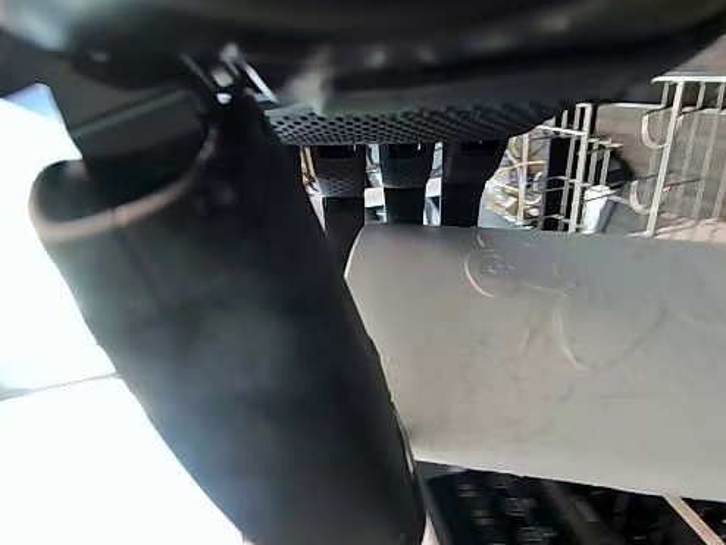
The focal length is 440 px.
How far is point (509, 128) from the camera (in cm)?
8.4
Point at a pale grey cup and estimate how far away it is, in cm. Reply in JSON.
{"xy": [585, 360], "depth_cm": 8.9}
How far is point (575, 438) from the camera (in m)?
0.09
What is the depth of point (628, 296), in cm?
9.1
